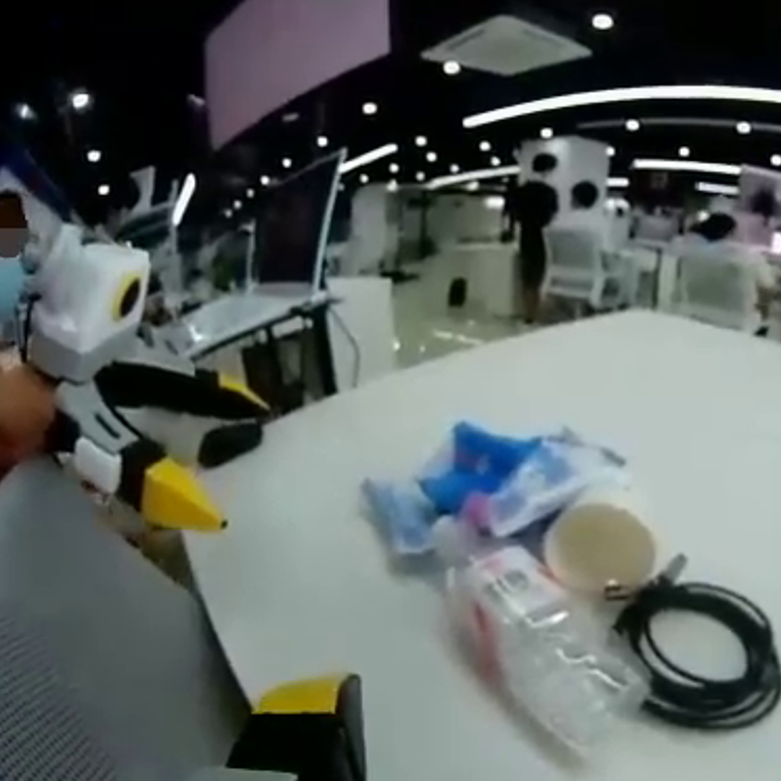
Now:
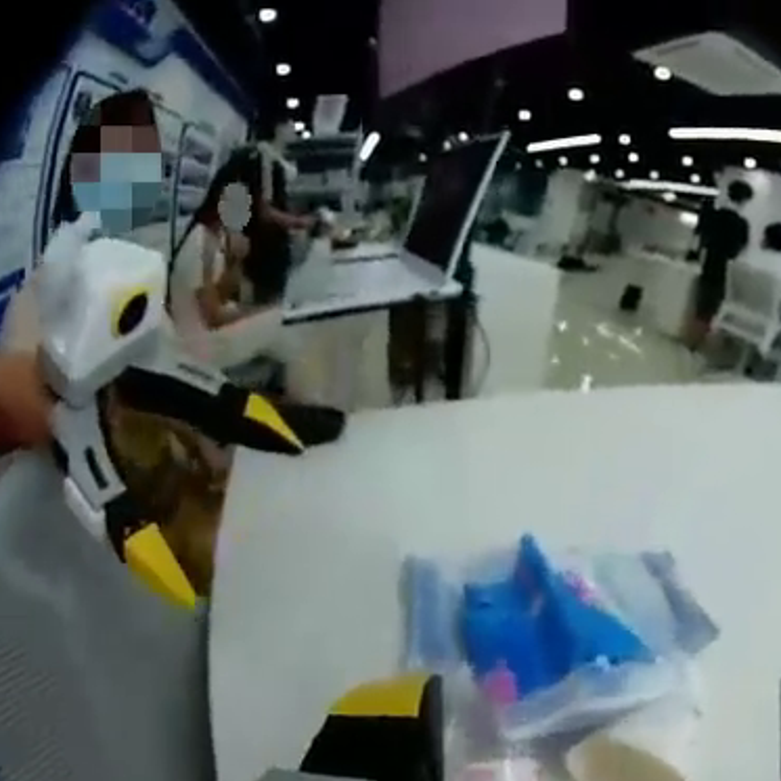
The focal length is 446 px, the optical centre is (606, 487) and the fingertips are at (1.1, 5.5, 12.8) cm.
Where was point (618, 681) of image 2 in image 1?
[563, 465]
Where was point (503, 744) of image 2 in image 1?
[498, 540]
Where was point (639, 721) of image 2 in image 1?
[590, 491]
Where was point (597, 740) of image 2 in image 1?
[566, 515]
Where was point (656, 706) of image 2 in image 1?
[599, 481]
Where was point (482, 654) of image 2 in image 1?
[453, 502]
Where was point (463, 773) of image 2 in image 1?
[475, 567]
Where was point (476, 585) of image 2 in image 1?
[428, 478]
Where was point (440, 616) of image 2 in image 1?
[406, 514]
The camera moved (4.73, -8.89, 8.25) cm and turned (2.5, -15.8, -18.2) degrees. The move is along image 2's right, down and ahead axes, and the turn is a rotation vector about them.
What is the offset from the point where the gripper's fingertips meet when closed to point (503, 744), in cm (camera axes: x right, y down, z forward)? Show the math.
Same point in image 1: (498, 540)
Lens distortion: too large to triangulate
Depth ≈ 18.4 cm
Right of the camera ≈ -4.9 cm
Down from the camera ≈ 12.3 cm
From the fingertips = (right, down, depth) − fingertips = (-4.9, 12.3, 18.4) − (1.1, 5.5, 12.8) = (-6.0, 6.8, 5.6) cm
Would the fingertips close on that exact spot? no
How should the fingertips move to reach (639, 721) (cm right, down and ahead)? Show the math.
Same point in image 1: (590, 491)
Lens distortion: too large to triangulate
Depth ≈ 19.1 cm
Right of the camera ≈ 1.6 cm
Down from the camera ≈ 11.2 cm
From the fingertips = (right, down, depth) − fingertips = (1.6, 11.2, 19.1) − (1.1, 5.5, 12.8) = (0.5, 5.7, 6.3) cm
Would the fingertips close on that exact spot? no
